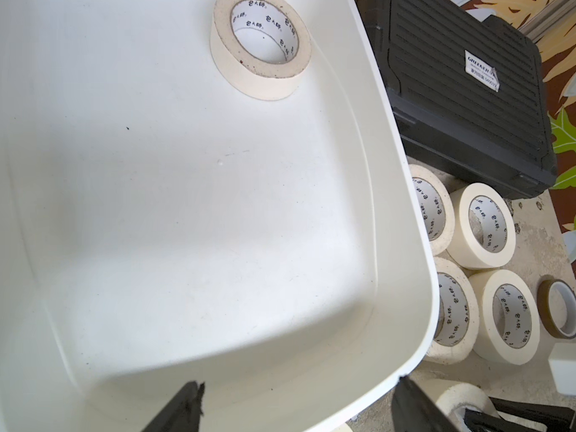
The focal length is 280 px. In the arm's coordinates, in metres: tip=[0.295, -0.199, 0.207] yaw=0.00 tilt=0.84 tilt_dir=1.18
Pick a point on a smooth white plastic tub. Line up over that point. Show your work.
Smooth white plastic tub: pixel (165, 186)
Where the gripper would land: (222, 353)
Offset right in the image ≈ -0.066 m
Offset up in the image ≈ 0.146 m
Image right, in the arm's axes = (cos(yaw), sin(yaw)) = (cos(0.00), sin(0.00)) = (1.000, 0.000)
Image up, in the arm's axes = (-sin(yaw), cos(yaw)) = (0.000, 1.000)
Move = offset right × image right + offset up × image up = -0.066 × (1.000, 0.000) + 0.146 × (0.000, 1.000) = (-0.066, 0.146) m
Target = tip + move = (0.295, -0.199) + (-0.066, 0.146) = (0.229, -0.053) m
Length of the move = √((-0.066)² + 0.146²) = 0.160 m
Already lined up (within 0.02 m)? 0.160 ≥ 0.02, so no
